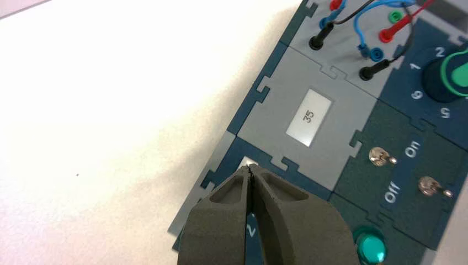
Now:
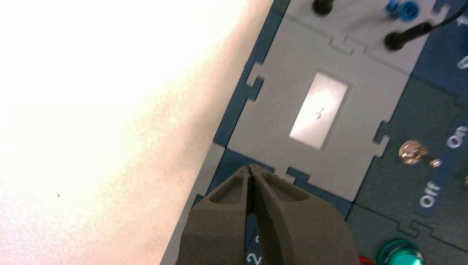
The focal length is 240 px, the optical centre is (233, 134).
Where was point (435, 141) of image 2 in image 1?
[396, 150]
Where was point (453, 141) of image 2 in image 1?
[410, 151]
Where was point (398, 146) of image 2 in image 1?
[368, 150]
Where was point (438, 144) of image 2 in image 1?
[398, 152]
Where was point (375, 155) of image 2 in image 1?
[350, 156]
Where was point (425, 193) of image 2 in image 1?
[389, 190]
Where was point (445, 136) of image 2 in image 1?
[403, 146]
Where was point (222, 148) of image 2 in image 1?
[233, 136]
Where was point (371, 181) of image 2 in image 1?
[347, 176]
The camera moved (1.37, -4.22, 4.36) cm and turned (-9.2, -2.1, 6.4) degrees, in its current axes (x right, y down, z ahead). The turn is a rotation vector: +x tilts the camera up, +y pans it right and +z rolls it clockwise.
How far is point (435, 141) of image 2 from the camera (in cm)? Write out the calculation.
Match in image 1: (396, 150)
Lens distortion: small
With the camera's turn undone = (396, 150) rotated by (9.2, 2.1, -6.4) degrees = (409, 92)
Shift in y = 92 - 141 = -49 px
Pixels from centre = 92 - 134 = -42 px
Depth = (focal length · move down - pixels from centre · move ahead) / shift = (240 · (-4.22) - (-42) · 4.36) / (-49) = (-1012.8 - (-183.12)) / (-49) = -829.68 / (-49) = 16.9 cm
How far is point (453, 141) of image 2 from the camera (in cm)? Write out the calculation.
Match in image 1: (410, 151)
Lens distortion: small
With the camera's turn undone = (410, 151) rotated by (9.2, 2.1, -6.4) degrees = (424, 91)
Shift in y = 91 - 141 = -50 px
Pixels from centre = 91 - 134 = -43 px
Depth = (focal length · move down - pixels from centre · move ahead) / shift = (240 · (-4.22) - (-43) · 4.36) / (-50) = (-1012.8 - (-187.48)) / (-50) = -825.32 / (-50) = 16.5 cm
